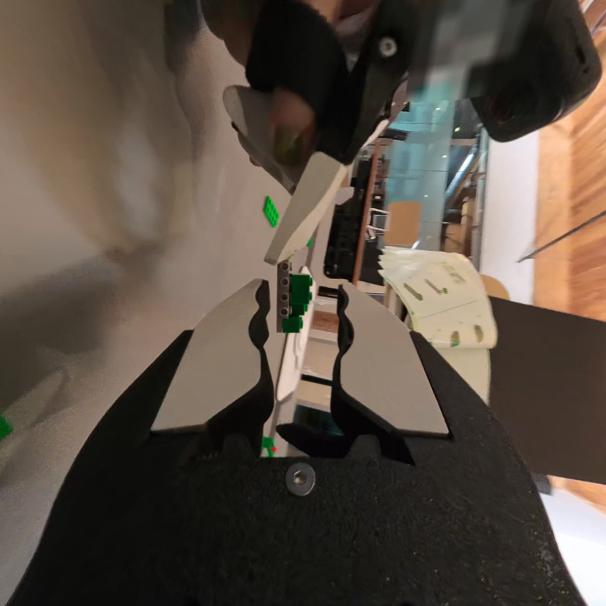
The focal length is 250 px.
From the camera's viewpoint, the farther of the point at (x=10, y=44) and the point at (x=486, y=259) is the point at (x=486, y=259).
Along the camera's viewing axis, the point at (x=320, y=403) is 3.75 metres out.
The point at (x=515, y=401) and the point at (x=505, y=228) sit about 4.39 metres from each other.
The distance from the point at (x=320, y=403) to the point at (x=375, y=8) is 3.99 metres.
